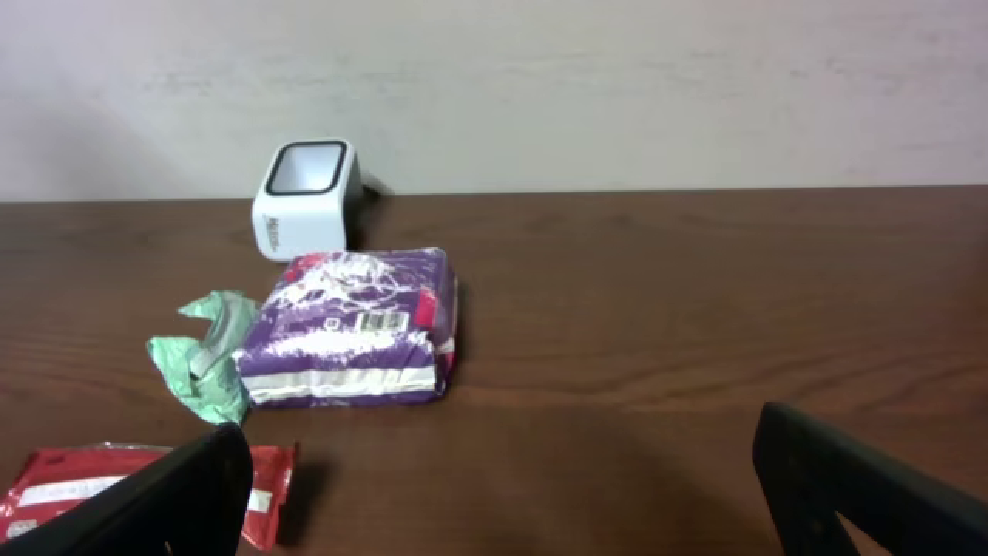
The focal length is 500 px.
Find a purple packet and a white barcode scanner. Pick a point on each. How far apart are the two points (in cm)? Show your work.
Purple packet: at (348, 345), depth ≈ 30.1 cm
White barcode scanner: at (306, 201), depth ≈ 47.0 cm
Offset across the image ≈ 14.1 cm
Depth offset = 47.0 - 30.1 = 16.9 cm
Straight-line distance = √(offset across the image² + depth offset²) = √(14.1² + 16.9²) = 22.0 cm
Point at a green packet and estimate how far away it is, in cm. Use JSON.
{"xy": [193, 362], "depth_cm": 30.6}
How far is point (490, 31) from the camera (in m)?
0.523
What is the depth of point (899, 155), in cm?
56.3
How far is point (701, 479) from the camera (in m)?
0.271
